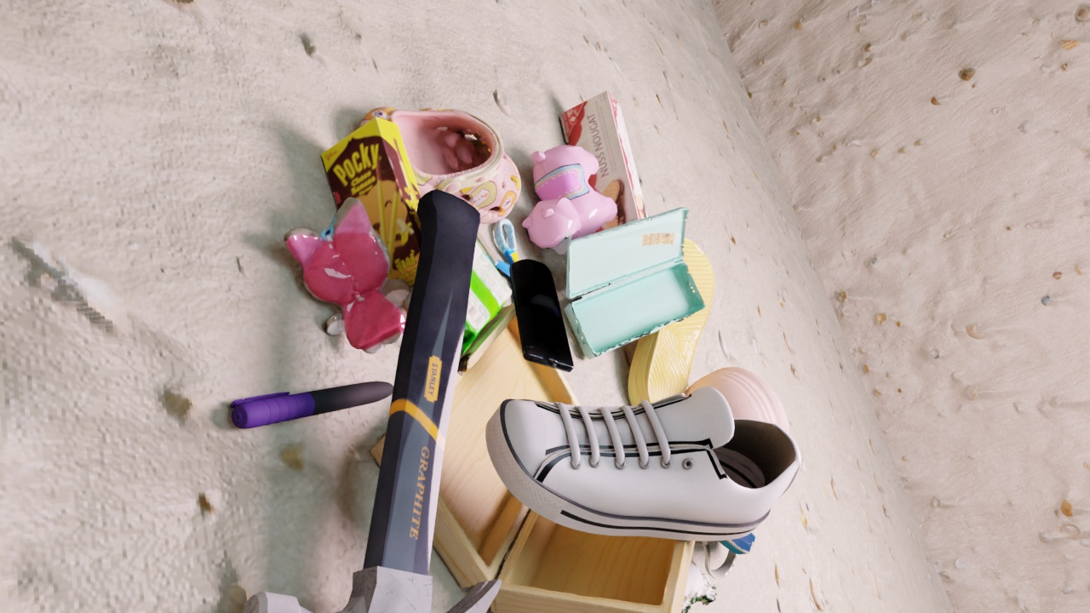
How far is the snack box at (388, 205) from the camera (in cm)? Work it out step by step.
Edges: (356, 128), (410, 285)
True size across the view: about 12.3 cm
Size in the image = sqrt((410 - 356)^2 + (285 - 128)^2) = 166 px
Focal length: about 780 px
Distance = focal length * true size / size in the image = 780 * 12.3 / 166 = 57.8 cm
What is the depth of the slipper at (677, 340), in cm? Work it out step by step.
Edges: (688, 238), (639, 402)
True size across the view: about 21.4 cm
Size in the image = sqrt((688 - 639)^2 + (402 - 238)^2) = 171 px
Distance = focal length * true size / size in the image = 780 * 21.4 / 171 = 97.6 cm
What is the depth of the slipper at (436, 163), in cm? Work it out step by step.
Edges: (364, 116), (522, 191)
True size across the view: about 15.6 cm
Size in the image = sqrt((522 - 364)^2 + (191 - 116)^2) = 175 px
Distance = focal length * true size / size in the image = 780 * 15.6 / 175 = 69.5 cm
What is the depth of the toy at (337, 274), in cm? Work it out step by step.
Edges: (305, 228), (371, 352)
True size across the view: about 9.7 cm
Size in the image = sqrt((371 - 305)^2 + (352 - 228)^2) = 140 px
Distance = focal length * true size / size in the image = 780 * 9.7 / 140 = 54.0 cm
